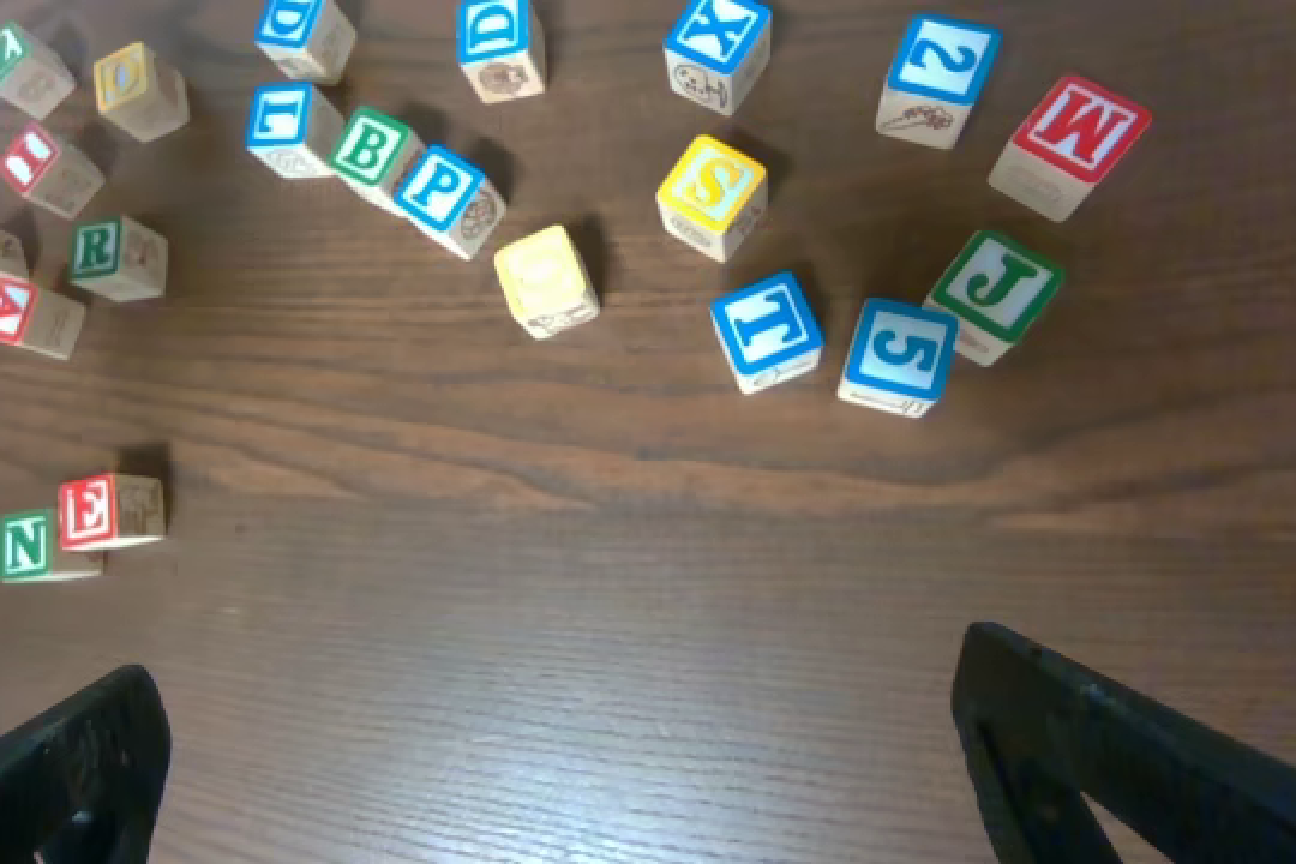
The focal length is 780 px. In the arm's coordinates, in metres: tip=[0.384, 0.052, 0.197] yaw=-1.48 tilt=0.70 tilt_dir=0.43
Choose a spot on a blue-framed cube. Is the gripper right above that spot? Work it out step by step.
Blue-framed cube: at (764, 315)
Spot straight below the gripper: (688, 642)
Offset right in the picture ≈ 0.033 m
Offset up in the picture ≈ 0.111 m
Picture right, in the arm's axes = (cos(yaw), sin(yaw)) = (cos(-1.48), sin(-1.48)) = (0.091, -0.996)
Picture up, in the arm's axes = (-sin(yaw), cos(yaw)) = (0.996, 0.091)
Move = offset right · picture right + offset up · picture up = 0.033 · (0.091, -0.996) + 0.111 · (0.996, 0.091) = (0.114, -0.023) m
Target = tip + move = (0.384, 0.052) + (0.114, -0.023) = (0.498, 0.029) m
Length of the move = √(0.114² + (-0.023)²) = 0.116 m
Lined up (within 0.02 m)? 0.116 ≥ 0.02, so no
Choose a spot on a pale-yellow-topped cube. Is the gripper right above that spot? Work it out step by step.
Pale-yellow-topped cube: at (546, 279)
Spot straight below the gripper: (688, 642)
Offset right in the picture ≈ -0.045 m
Offset up in the picture ≈ 0.134 m
Picture right, in the arm's axes = (cos(yaw), sin(yaw)) = (cos(-1.48), sin(-1.48)) = (0.091, -0.996)
Picture up, in the arm's axes = (-sin(yaw), cos(yaw)) = (0.996, 0.091)
Move = offset right · picture right + offset up · picture up = -0.045 · (0.091, -0.996) + 0.134 · (0.996, 0.091) = (0.129, 0.057) m
Target = tip + move = (0.384, 0.052) + (0.129, 0.057) = (0.513, 0.109) m
Length of the move = √(0.129² + 0.057²) = 0.141 m
Lined up (within 0.02 m)? 0.141 ≥ 0.02, so no
